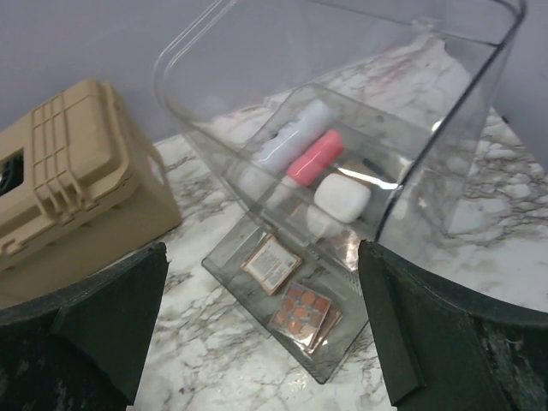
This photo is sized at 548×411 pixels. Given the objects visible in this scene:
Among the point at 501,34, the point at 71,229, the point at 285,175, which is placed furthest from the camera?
the point at 71,229

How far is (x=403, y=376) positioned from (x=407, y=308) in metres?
0.022

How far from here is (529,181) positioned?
47.0cm

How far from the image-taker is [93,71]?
0.592 m

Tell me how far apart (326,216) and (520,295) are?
0.263 m

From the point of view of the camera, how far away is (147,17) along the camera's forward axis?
0.538 m

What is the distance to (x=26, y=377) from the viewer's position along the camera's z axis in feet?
0.214

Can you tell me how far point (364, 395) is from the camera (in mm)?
411

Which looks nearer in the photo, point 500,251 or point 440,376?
point 440,376

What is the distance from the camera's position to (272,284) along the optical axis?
1.616 ft

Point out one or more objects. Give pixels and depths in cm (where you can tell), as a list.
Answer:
- clear bin [445,128]
- white tube [291,134]: 43.6 cm
- pink tube [314,157]: 42.7 cm
- pulled-out grey drawer [227,257]: 55.7 cm

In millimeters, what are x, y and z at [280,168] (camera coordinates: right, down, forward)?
(5, -50, 425)

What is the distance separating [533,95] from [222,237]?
0.528 m

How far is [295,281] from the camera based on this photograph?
504 mm

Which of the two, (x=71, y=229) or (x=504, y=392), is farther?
(x=71, y=229)

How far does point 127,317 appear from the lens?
10.9 cm

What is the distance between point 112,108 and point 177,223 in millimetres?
215

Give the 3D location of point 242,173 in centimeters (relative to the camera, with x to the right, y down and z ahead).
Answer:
(-4.3, -4.4, 42.7)
